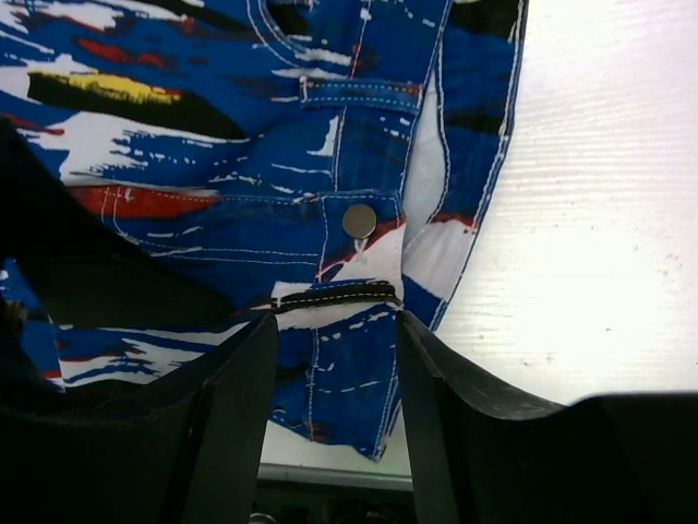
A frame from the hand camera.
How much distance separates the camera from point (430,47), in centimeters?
I'd estimate 21.1 centimeters.
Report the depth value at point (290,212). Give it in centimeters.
22.8 centimeters or so.
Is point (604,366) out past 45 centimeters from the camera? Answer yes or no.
no
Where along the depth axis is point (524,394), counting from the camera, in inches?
Somewhere near 3.1 inches.
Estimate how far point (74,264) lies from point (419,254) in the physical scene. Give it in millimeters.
Approximately 158 millimeters.
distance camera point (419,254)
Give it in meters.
The camera is 0.231 meters from point (419,254).
